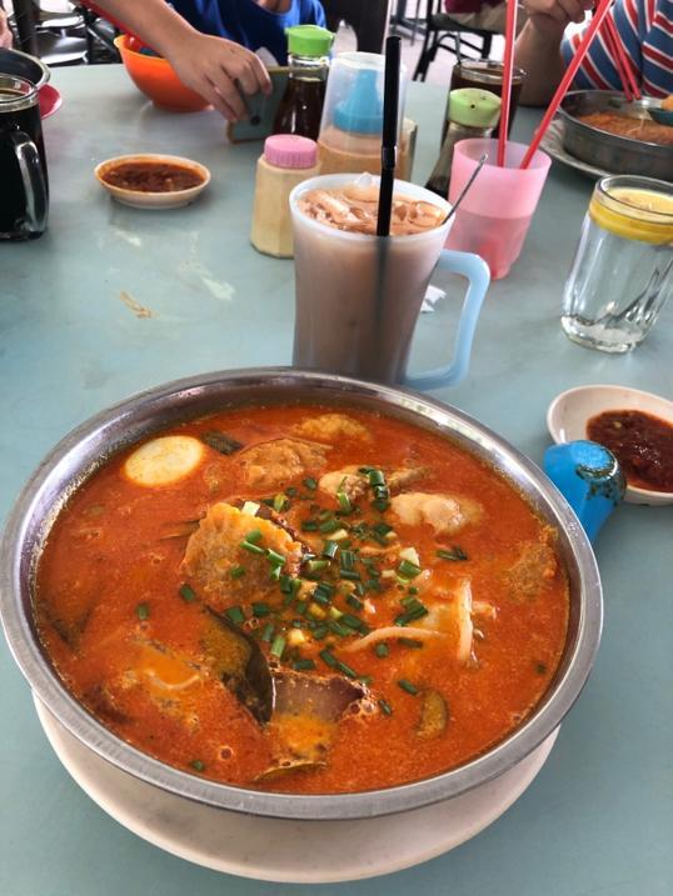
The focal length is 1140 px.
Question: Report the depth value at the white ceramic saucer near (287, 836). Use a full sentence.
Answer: Looking through the camera, the white ceramic saucer near (287, 836) is about 0.428 meters away.

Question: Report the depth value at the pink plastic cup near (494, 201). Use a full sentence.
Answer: Looking through the camera, the pink plastic cup near (494, 201) is about 0.755 meters away.

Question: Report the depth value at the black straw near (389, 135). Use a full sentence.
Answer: Looking through the camera, the black straw near (389, 135) is about 0.536 meters away.

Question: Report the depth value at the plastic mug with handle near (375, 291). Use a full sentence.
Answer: Looking through the camera, the plastic mug with handle near (375, 291) is about 0.587 meters away.

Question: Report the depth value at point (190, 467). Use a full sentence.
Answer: Looking through the camera, point (190, 467) is about 0.551 meters away.

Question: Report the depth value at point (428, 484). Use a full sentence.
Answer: Looking through the camera, point (428, 484) is about 0.558 meters away.

